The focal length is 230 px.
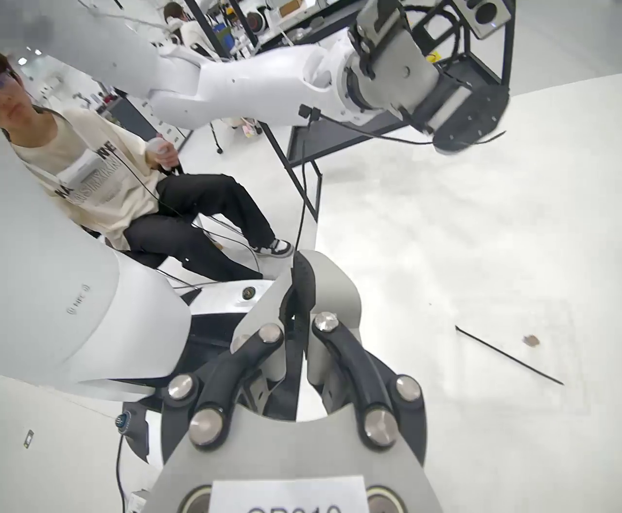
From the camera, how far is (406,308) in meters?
0.277

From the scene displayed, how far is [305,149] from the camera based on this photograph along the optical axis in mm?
839

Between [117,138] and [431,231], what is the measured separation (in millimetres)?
951

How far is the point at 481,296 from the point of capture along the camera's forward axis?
0.250 m

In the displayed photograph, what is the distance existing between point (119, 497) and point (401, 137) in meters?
1.623

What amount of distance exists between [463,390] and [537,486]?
0.282ft

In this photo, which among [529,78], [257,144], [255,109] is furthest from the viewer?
[257,144]

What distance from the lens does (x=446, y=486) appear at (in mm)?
184

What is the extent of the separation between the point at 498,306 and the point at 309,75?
13.95 inches

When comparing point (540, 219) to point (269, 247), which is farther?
point (269, 247)

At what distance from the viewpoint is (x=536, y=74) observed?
38.78 inches

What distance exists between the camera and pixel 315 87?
299 millimetres

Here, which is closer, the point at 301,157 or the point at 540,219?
the point at 540,219

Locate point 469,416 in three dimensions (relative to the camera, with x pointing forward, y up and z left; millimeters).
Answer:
(203, -148, -152)

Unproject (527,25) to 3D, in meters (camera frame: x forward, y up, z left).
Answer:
(1.183, 1.355, -1.351)

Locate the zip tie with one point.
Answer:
(510, 357)

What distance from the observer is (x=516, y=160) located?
1.012 ft

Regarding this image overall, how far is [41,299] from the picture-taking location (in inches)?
9.81
